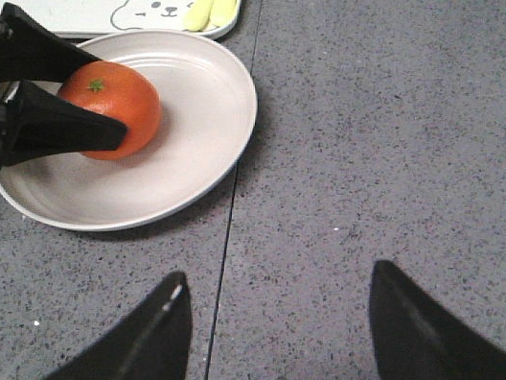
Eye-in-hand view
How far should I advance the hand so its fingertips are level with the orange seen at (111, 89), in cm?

22.7 centimetres more.

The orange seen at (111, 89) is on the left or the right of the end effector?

That's left.

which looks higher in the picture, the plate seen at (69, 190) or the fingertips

In the picture, the plate seen at (69, 190) appears higher than the fingertips.

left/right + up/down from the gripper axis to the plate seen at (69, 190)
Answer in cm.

It's 15.1 centimetres left and 6.1 centimetres down in the gripper's frame.

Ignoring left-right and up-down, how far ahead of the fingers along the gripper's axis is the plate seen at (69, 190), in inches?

8.6 inches.

